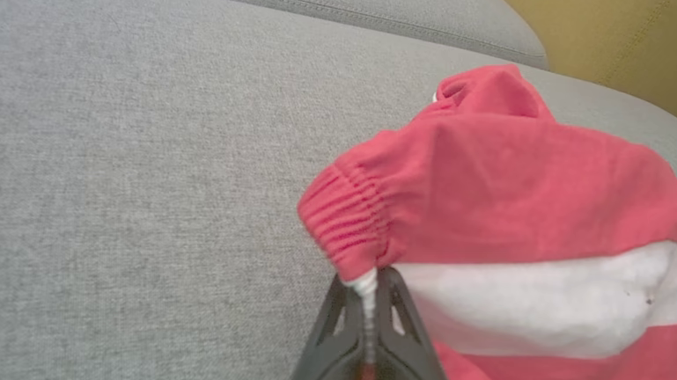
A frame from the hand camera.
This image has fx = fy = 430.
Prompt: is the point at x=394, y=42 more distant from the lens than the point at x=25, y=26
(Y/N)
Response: Y.

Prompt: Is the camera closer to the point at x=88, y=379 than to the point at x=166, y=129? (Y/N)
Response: Y.

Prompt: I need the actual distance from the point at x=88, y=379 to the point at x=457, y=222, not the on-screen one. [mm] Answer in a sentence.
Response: Taking depth into account, the point at x=88, y=379 and the point at x=457, y=222 are 107 mm apart.

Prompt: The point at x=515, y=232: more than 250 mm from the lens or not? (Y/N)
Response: N.

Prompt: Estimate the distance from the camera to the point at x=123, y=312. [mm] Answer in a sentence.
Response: By my estimate, the point at x=123, y=312 is 125 mm from the camera.

